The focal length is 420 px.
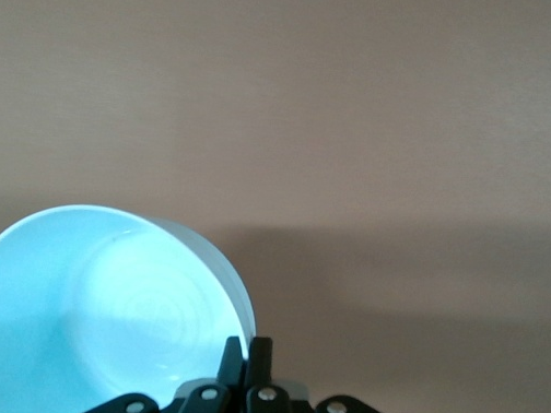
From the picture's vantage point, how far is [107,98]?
26.8cm

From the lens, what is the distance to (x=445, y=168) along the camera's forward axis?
0.256 m

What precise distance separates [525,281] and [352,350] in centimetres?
11.6

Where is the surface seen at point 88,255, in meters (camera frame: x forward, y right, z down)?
(0.191, -0.084, 0.022)

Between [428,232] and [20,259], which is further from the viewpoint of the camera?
[428,232]

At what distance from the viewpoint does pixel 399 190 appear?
25.9cm

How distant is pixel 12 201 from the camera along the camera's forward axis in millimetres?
281

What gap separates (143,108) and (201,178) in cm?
5.7

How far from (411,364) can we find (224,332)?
0.144 meters

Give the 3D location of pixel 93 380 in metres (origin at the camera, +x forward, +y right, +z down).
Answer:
(0.192, -0.083, 0.080)

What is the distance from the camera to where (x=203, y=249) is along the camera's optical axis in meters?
0.159

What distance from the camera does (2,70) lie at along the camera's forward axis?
273 mm

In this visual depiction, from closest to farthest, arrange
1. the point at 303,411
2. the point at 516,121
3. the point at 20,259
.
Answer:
1. the point at 303,411
2. the point at 20,259
3. the point at 516,121

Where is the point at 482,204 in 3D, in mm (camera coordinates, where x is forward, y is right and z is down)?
(256, 127, -1)

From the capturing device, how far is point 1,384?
164mm

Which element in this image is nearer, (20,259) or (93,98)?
(20,259)

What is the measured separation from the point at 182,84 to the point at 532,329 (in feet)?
0.878

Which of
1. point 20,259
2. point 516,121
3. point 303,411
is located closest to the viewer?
point 303,411

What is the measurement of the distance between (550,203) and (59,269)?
0.890ft

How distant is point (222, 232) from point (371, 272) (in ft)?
0.319

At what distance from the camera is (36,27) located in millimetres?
268

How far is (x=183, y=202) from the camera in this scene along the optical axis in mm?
270

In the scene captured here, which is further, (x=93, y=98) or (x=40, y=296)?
(x=93, y=98)
